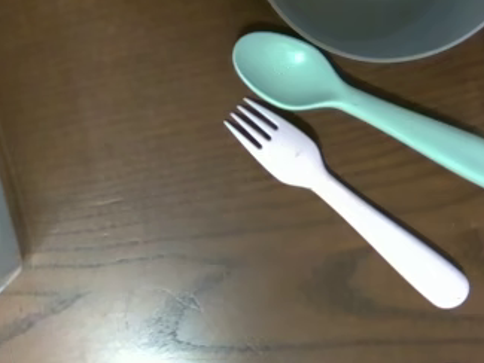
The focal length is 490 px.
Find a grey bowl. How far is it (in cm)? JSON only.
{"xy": [386, 8], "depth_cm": 23.6}
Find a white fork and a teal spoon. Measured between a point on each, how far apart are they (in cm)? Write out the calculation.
White fork: pixel (283, 149), depth ~ 24.6 cm
Teal spoon: pixel (283, 67), depth ~ 23.6 cm
Gap in the image plane ~ 3.9 cm
Depth gap = 24.6 - 23.6 = 1.0 cm
Distance = sqrt(gap in the image plane**2 + depth gap**2) = sqrt(3.9**2 + 1.0**2) = 4.0 cm
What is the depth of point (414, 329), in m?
0.267
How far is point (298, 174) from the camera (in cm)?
24.9
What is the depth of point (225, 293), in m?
0.268
